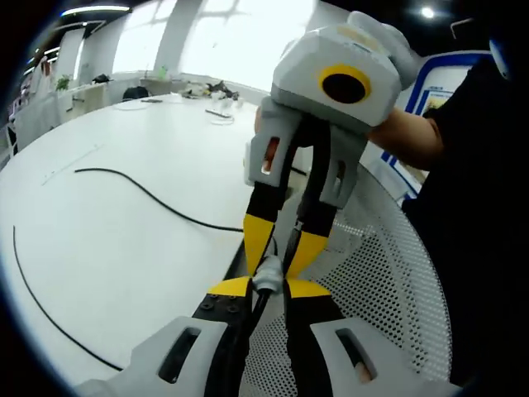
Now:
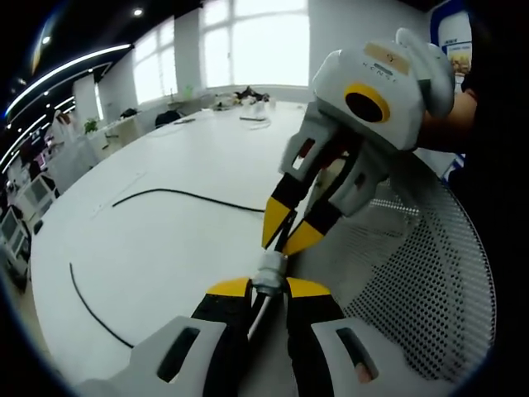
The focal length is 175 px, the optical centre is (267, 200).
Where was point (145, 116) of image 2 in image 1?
[116, 86]
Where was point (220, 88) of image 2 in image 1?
[194, 75]
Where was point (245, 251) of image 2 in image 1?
[193, 248]
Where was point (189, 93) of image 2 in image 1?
[163, 73]
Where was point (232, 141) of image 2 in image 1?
[193, 131]
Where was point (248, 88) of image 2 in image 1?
[221, 82]
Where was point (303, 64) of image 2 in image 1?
hidden
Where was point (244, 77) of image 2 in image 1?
[220, 71]
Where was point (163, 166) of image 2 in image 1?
[120, 143]
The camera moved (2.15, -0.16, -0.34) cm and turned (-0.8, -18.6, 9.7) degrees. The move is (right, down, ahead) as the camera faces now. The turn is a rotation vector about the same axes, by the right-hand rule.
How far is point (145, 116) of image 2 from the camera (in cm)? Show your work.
Match in image 1: (116, 86)
Lens distortion: too large to triangulate
Depth by eye ≈ 128.0 cm
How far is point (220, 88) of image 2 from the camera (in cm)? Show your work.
Match in image 1: (194, 75)
Lens distortion: too large to triangulate
Depth by eye ≈ 221.5 cm
